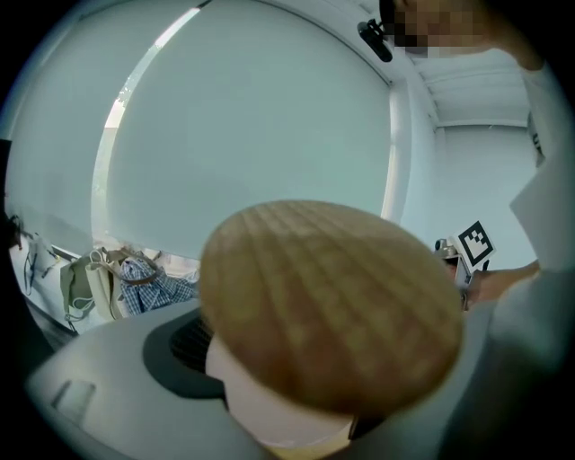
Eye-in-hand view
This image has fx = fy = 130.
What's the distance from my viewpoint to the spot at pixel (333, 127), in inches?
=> Roughly 25.7 inches from the viewpoint.
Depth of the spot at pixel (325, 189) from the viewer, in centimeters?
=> Close to 70.6 centimeters.
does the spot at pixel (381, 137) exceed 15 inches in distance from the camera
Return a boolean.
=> True
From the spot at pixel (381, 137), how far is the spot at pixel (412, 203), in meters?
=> Close to 0.547 meters.
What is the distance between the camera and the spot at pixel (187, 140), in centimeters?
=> Depth: 43.4 centimeters.
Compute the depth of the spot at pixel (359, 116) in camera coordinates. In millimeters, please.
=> It's 697 millimeters away.
